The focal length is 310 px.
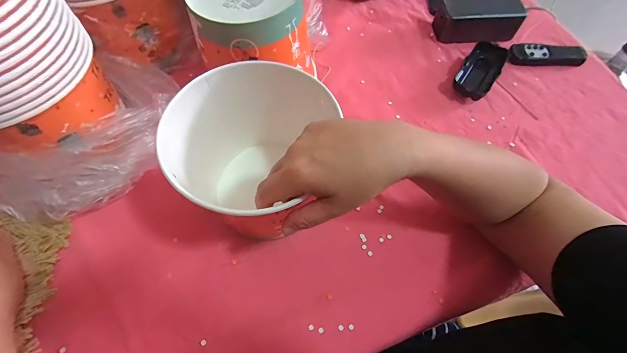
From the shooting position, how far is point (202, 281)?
13.54 inches

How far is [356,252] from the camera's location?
362mm

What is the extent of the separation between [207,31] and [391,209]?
0.293 metres

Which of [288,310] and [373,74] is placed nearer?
[288,310]

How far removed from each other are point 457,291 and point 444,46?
15.66 inches

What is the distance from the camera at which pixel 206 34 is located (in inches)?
13.33

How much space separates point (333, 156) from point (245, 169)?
0.180 m

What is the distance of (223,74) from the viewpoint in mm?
317

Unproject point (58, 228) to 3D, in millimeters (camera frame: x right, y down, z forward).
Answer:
(-295, 60, 359)

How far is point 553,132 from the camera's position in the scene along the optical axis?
1.468ft

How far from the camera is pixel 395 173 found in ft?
0.744

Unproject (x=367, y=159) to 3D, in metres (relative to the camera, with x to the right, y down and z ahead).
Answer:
(0.039, -0.012, 0.223)

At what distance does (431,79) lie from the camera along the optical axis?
1.584 ft

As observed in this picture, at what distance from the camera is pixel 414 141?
236mm

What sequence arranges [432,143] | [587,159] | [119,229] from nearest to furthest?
1. [432,143]
2. [119,229]
3. [587,159]

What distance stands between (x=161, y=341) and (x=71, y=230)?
0.565ft

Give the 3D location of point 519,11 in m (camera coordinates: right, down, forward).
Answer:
(0.335, -0.268, 0.504)

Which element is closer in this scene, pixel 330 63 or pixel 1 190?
pixel 1 190

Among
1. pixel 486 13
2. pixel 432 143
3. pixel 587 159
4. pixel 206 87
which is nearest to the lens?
pixel 432 143

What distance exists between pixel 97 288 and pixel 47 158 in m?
0.148

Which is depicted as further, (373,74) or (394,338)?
(373,74)

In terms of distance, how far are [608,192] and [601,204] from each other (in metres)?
0.021

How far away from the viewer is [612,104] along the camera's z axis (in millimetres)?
473
